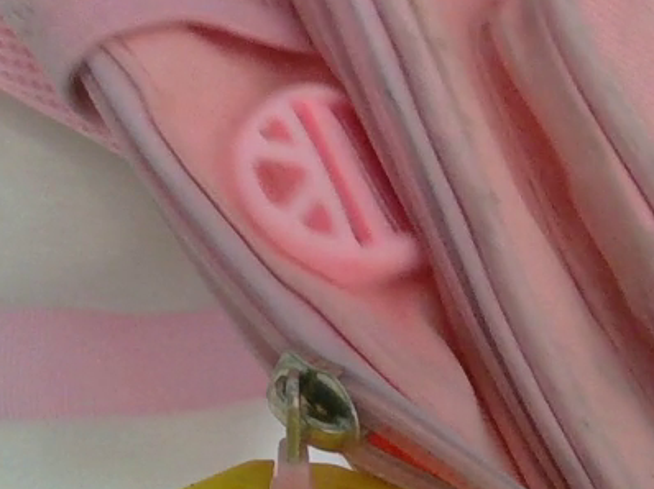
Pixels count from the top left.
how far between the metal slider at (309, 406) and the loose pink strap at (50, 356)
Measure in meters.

0.125 m

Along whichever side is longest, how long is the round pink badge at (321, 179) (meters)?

0.030 m

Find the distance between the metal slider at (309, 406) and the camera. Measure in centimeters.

7.5 cm

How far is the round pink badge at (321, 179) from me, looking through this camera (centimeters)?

9.1 cm

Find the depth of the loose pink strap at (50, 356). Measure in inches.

7.1 in

